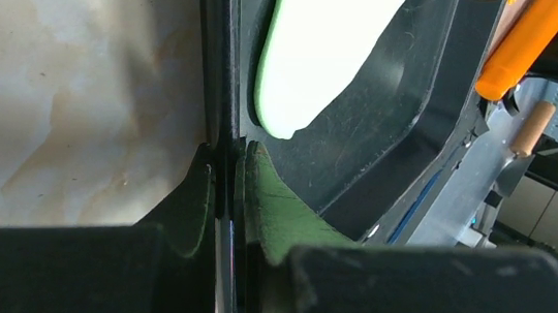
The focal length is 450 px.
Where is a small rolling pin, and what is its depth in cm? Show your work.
Location: (532, 128)
Endpoints: (516, 156), (548, 102)
Apparent size = sqrt((548 - 516)**2 + (156 - 102)**2) = 63 px
Physical size ~ 10.8 cm
Distance = focal length * physical size / apparent size = 450 * 10.8 / 63 = 77.1 cm
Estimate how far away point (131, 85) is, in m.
0.122
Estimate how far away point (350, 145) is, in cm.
25.7
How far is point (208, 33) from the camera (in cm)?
12.2
